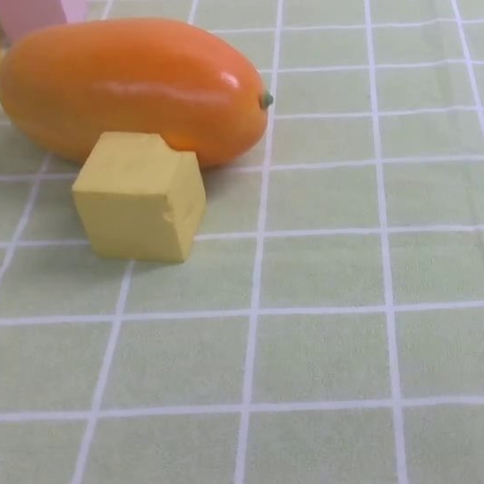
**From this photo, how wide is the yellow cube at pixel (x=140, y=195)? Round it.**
around 5cm

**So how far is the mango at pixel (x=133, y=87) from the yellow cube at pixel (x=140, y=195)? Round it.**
around 5cm

